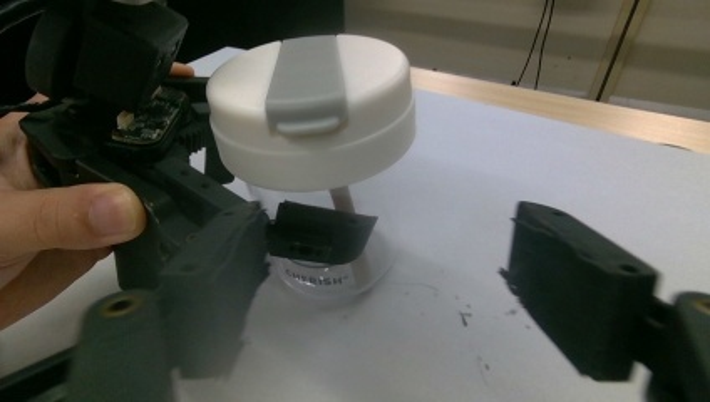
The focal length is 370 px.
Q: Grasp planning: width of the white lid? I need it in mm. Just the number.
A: 74
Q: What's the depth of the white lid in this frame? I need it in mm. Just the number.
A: 112
